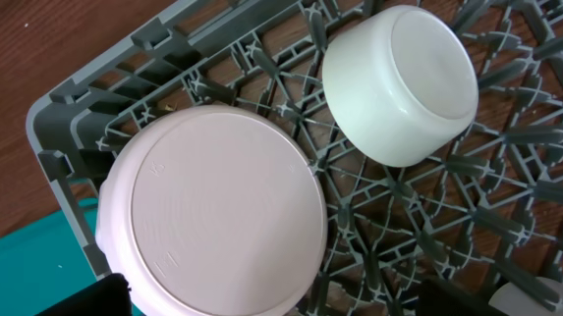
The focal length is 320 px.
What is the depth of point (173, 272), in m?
0.20
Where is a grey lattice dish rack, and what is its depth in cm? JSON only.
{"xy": [435, 219], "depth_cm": 30.1}
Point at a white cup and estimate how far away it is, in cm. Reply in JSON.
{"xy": [400, 86], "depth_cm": 19.5}
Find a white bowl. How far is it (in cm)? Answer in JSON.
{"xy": [212, 226], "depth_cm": 22.5}
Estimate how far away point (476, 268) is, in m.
0.30
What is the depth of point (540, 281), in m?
0.24
